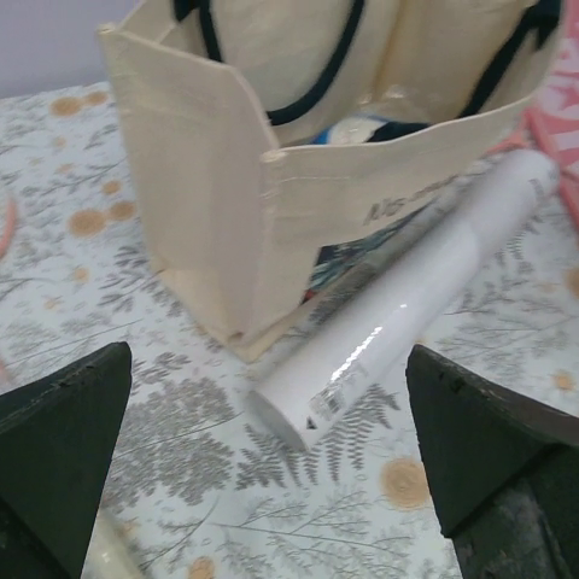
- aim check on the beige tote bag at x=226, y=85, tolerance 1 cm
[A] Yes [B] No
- B
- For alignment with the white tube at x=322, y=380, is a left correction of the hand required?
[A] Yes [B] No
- B
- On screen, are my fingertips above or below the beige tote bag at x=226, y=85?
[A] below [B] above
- A
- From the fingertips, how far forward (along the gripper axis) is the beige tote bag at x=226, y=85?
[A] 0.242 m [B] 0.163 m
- B
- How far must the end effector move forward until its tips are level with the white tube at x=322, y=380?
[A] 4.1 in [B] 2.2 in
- A
